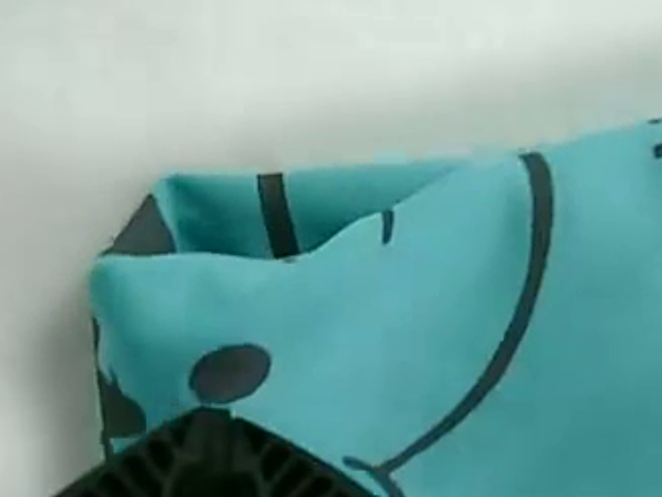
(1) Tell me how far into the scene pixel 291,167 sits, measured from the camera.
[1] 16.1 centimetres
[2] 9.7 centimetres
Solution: 1
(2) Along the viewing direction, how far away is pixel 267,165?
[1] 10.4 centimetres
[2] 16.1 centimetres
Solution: 2
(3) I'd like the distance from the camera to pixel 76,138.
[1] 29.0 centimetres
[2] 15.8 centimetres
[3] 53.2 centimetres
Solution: 2
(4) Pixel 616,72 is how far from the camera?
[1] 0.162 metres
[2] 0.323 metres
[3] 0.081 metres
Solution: 1
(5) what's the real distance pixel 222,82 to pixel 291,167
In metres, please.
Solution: 0.019 metres
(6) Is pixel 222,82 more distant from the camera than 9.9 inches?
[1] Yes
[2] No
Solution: 2
